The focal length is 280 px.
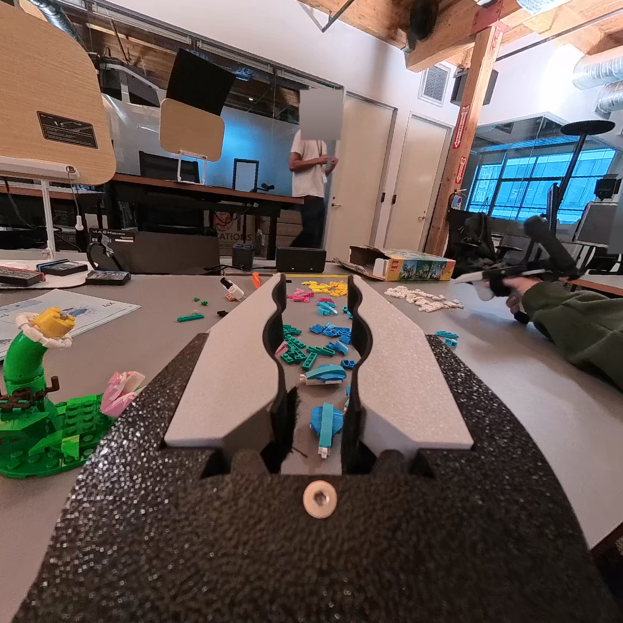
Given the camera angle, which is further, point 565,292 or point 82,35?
point 82,35

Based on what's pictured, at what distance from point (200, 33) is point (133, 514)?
4366mm

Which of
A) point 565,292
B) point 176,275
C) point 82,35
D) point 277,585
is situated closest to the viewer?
point 277,585

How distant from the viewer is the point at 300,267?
0.700m

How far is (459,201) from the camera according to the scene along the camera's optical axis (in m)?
3.501

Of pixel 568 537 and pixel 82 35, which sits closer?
pixel 568 537

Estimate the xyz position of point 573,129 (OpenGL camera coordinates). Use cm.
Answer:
(260.3, 181.9, -268.3)

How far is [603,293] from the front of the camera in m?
1.485

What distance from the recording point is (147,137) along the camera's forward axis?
3.148 m

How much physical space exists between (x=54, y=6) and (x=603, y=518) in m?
4.766

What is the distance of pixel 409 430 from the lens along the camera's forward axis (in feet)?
0.214

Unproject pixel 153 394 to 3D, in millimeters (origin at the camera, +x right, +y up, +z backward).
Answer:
(-42, -21, -75)

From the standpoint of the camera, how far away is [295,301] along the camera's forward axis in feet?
1.614

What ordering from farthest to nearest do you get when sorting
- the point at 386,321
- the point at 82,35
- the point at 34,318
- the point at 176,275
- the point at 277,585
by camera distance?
the point at 82,35 > the point at 176,275 > the point at 34,318 > the point at 386,321 > the point at 277,585

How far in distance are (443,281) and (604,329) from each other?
484mm

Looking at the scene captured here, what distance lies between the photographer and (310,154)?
9.196 ft

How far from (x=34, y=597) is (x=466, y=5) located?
5068mm

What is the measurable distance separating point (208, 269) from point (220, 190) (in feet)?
3.943

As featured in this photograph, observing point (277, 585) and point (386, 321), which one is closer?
point (277, 585)

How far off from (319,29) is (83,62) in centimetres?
425.5

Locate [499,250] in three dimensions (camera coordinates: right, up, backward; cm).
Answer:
(188.0, 62.6, -275.4)

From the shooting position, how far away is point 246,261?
0.660 m

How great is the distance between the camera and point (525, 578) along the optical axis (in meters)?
0.042
